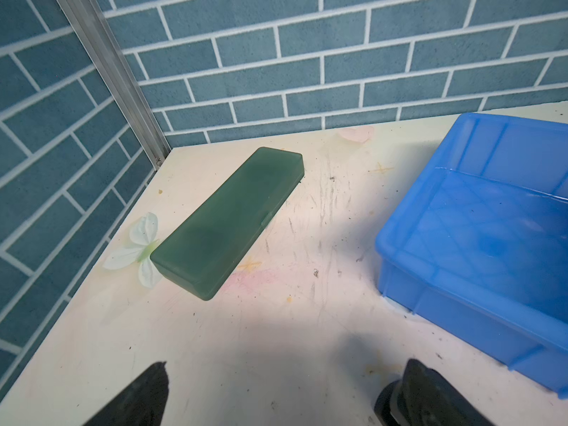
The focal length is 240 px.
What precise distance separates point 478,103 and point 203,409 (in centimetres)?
50.1

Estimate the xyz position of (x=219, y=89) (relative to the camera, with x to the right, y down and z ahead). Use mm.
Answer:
(-105, -187, 402)

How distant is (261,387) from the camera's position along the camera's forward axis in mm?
157

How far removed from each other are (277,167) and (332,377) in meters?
0.209

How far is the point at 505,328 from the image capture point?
0.124 metres

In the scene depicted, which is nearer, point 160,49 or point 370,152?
point 370,152

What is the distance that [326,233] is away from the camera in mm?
243

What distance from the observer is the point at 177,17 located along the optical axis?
34.5 centimetres

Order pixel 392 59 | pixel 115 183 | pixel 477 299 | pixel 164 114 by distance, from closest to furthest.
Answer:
pixel 477 299 < pixel 392 59 < pixel 115 183 < pixel 164 114

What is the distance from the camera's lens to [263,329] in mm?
185

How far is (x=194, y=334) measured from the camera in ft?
0.629

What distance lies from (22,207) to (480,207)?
47.4 centimetres

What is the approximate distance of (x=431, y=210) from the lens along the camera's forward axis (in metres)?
0.236

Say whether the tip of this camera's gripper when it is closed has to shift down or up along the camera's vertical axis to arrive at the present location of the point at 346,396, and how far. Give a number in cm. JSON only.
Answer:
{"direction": "down", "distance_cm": 5.3}

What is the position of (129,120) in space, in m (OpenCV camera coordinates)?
(-0.261, -0.145, 0.412)

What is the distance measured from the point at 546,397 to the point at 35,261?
452 millimetres

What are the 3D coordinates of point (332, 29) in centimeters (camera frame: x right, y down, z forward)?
(6.6, -23.1, 33.5)

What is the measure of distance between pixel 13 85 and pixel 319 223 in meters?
0.355

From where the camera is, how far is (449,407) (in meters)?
0.063

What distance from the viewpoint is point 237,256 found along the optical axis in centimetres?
22.7

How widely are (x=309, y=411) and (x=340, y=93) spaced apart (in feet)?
1.267

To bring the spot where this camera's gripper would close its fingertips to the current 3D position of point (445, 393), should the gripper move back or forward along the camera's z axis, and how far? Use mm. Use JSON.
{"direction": "back", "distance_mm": 22}

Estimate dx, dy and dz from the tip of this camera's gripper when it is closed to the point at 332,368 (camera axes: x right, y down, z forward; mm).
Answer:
(34, 44, 68)

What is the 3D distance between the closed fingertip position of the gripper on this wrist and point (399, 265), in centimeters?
9.1

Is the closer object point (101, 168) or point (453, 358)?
point (453, 358)

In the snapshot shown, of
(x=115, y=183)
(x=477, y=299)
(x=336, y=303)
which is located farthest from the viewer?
(x=115, y=183)

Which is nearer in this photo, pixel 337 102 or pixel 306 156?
pixel 306 156
